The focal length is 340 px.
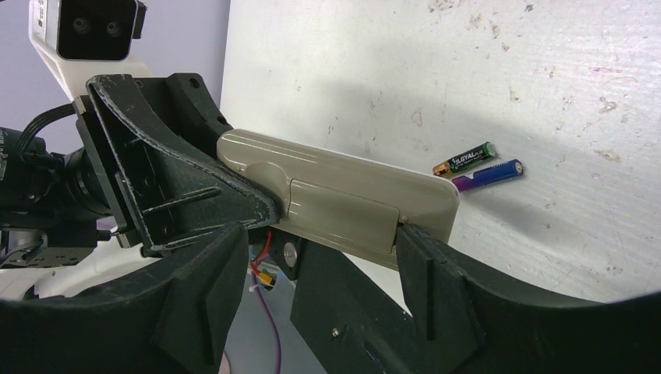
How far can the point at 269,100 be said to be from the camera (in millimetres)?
466

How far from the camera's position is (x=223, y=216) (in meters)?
0.184

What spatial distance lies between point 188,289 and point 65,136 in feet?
2.039

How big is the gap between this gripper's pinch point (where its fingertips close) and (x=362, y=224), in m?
0.020

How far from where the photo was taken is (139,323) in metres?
0.063

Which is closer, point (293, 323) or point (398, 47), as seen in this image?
point (398, 47)

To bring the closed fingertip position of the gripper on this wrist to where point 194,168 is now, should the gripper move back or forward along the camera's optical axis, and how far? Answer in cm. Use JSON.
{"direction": "forward", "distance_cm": 3.3}

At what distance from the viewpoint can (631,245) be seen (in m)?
0.154

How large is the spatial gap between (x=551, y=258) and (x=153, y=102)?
24.9 cm

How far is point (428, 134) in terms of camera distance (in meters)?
0.248

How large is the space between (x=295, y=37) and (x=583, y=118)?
324mm

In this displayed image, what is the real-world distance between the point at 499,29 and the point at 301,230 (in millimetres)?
168

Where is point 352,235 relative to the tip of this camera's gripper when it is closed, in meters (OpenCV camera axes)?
(0.015, 0.005, 0.010)

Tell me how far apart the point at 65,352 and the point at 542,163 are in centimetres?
21.1

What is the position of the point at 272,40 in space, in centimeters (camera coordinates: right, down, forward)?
(-7.5, -19.7, 45.5)

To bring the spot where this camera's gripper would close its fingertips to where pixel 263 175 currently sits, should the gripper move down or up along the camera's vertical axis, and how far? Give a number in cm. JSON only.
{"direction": "up", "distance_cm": 2.4}

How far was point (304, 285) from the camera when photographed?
39.5 cm

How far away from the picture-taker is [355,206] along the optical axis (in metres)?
0.156

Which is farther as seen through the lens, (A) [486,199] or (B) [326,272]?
(B) [326,272]

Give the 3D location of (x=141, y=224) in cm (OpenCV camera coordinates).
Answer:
(-10.5, 2.1, 19.0)

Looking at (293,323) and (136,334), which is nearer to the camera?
(136,334)

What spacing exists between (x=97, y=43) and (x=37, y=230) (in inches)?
6.05

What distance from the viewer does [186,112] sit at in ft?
0.711

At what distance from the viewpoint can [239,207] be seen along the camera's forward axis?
0.582ft

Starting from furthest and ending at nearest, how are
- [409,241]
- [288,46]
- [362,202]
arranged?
[288,46]
[362,202]
[409,241]

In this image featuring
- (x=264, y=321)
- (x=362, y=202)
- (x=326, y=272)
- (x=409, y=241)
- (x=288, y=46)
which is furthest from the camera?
(x=264, y=321)

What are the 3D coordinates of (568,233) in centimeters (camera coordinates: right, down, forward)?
(12.6, 2.5, 17.5)
